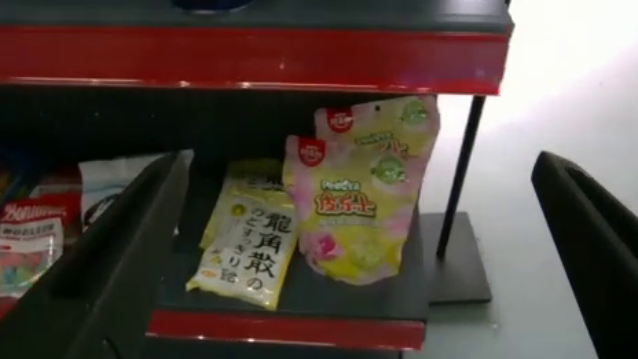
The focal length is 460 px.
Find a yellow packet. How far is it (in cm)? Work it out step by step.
Position in the image: (246, 256)
Opposite edges: (216, 235), (290, 257)
Size in the image = √((290 - 216)² + (257 - 235)²) = 77 px
Real size ≈ 11.6 cm
Depth = focal length × real size / size in the image = 460 × 11.6 / 77 = 69.3 cm
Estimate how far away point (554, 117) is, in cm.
173.4
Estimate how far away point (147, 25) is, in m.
0.32
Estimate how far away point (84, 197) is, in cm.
71.1
